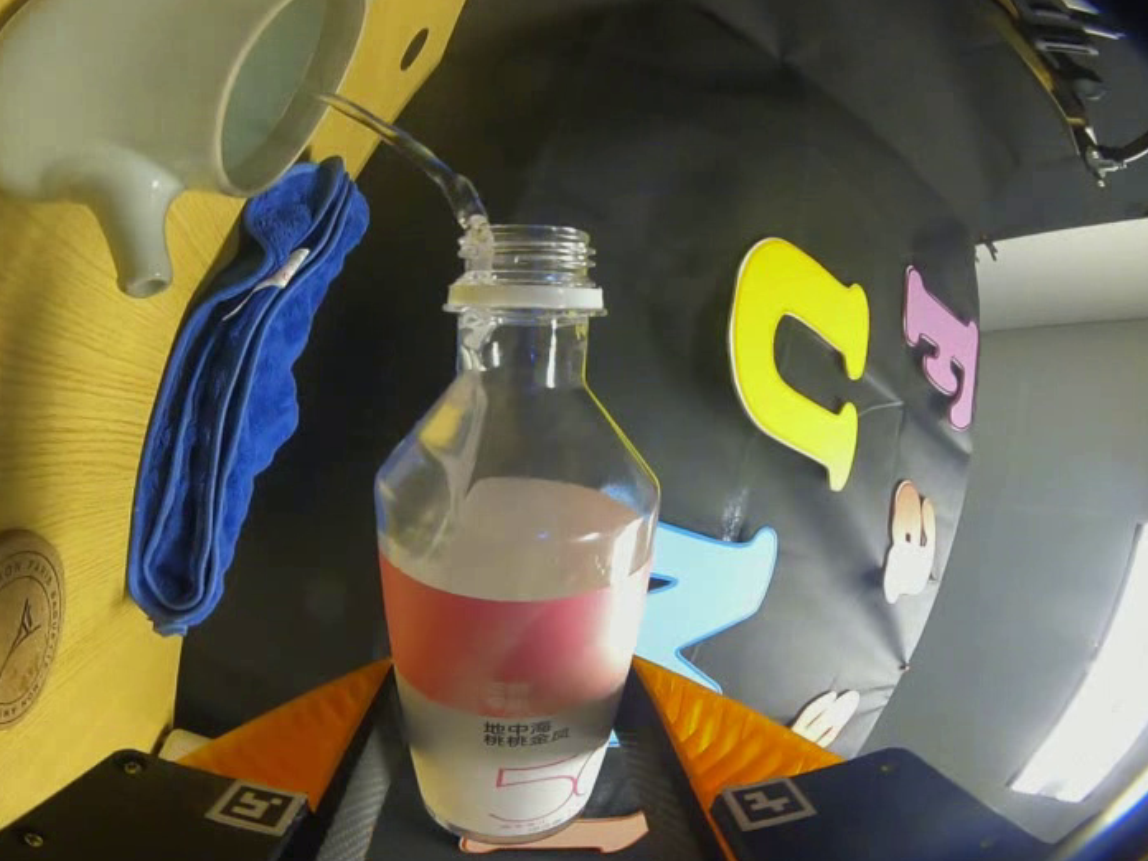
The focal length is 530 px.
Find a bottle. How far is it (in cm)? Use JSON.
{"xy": [515, 490], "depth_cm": 8.6}
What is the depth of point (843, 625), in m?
0.641
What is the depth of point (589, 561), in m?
0.084
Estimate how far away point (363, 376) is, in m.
0.446
